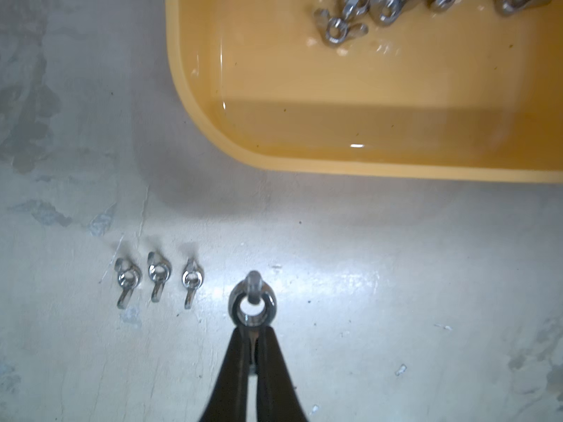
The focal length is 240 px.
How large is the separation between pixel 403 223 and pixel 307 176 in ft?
0.27

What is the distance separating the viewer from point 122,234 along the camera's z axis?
0.16 metres

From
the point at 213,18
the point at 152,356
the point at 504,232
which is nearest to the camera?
the point at 213,18

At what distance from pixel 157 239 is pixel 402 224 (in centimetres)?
18.5

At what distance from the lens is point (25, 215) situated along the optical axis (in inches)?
5.80

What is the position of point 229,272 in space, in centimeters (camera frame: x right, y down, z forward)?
(-4.0, 4.3, 17.5)

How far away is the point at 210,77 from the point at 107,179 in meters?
0.10

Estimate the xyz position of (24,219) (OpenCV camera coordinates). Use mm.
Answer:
(-181, 6, 148)

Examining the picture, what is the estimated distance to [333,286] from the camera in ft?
0.62

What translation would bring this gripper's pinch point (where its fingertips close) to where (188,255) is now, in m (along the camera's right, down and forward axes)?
(-0.059, -0.017, 0.074)

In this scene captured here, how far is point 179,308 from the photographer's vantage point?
6.81 inches

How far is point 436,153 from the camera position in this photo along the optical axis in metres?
0.18

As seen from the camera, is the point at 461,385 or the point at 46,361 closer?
the point at 46,361

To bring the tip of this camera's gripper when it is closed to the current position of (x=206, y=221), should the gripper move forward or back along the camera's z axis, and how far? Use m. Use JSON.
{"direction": "forward", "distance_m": 0.073}

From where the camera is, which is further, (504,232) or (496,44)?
(504,232)

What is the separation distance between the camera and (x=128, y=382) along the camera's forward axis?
17.4 centimetres

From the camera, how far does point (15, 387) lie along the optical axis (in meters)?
0.16

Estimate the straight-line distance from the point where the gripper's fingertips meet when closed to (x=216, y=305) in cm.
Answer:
9.3

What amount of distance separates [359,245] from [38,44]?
0.26 m

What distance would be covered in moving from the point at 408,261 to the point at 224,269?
0.14 m

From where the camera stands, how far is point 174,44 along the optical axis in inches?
3.43

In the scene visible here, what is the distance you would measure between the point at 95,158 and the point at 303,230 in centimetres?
15.6

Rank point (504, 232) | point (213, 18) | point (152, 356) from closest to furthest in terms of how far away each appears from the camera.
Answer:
point (213, 18), point (152, 356), point (504, 232)

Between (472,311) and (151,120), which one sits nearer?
(151,120)

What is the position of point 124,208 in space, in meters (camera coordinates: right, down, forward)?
(-0.113, -0.002, 0.158)

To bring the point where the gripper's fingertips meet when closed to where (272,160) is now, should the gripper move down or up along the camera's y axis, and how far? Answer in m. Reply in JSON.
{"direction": "up", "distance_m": 0.069}

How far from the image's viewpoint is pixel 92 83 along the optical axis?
14.4 cm
